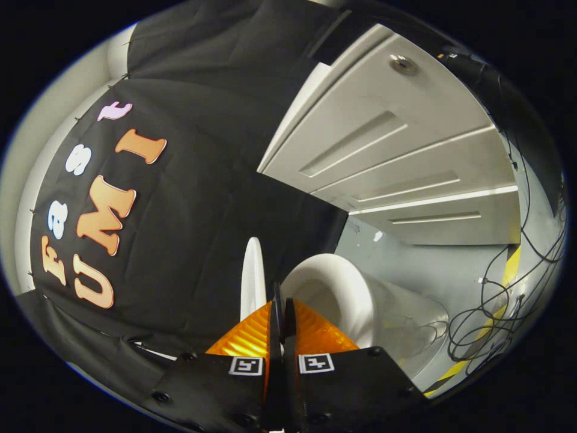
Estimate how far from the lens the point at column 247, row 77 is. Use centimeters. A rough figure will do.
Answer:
86 centimeters.
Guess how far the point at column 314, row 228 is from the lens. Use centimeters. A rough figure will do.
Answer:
114 centimeters.
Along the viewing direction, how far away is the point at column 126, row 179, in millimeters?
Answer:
718 millimeters.
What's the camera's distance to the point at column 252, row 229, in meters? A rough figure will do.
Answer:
0.99 meters.
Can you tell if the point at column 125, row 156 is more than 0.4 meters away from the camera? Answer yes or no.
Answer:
Yes.
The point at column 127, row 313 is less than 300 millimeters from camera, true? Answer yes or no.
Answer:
No.
